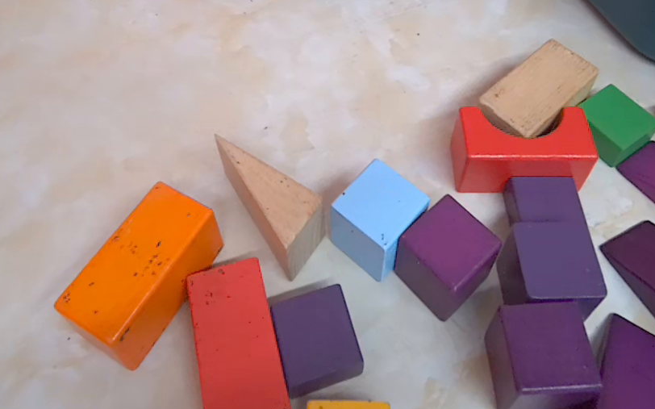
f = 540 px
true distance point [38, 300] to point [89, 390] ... 1.8 inches
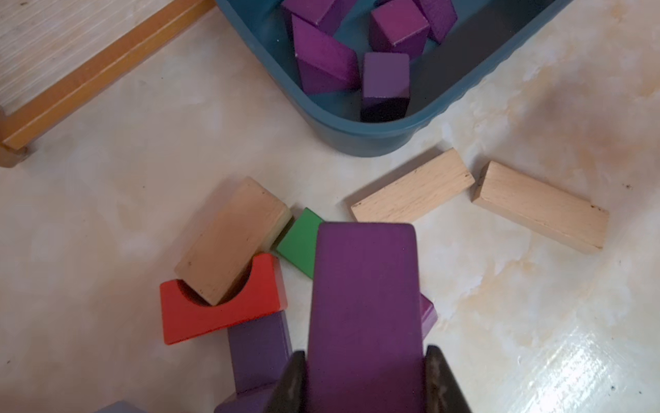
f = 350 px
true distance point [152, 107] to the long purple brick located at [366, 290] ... 8.5 inches
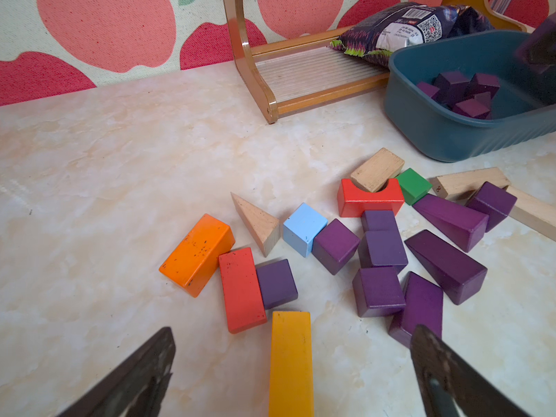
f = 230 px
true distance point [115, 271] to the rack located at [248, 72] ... 11.5 inches
